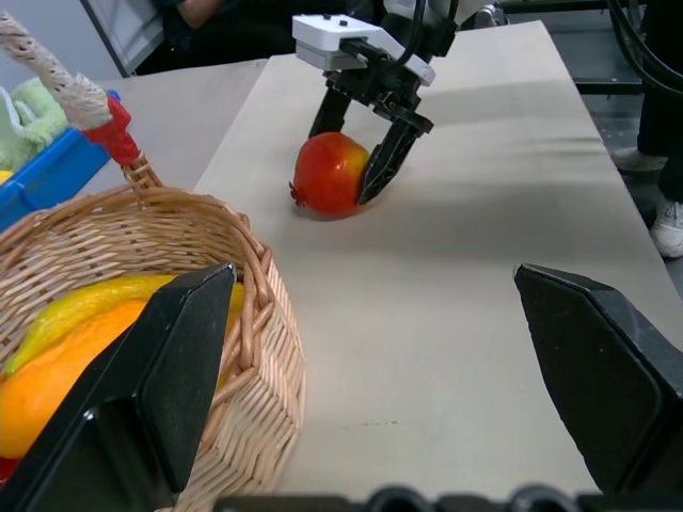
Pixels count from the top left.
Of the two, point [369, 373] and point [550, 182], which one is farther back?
Point [550, 182] is further away.
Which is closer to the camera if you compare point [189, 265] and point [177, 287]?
Looks like point [177, 287].
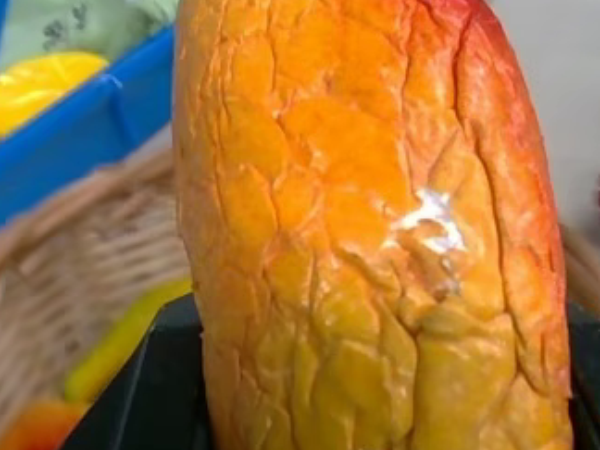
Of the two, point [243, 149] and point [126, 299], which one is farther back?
Point [126, 299] is further away.
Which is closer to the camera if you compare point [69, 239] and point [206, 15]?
Looks like point [206, 15].
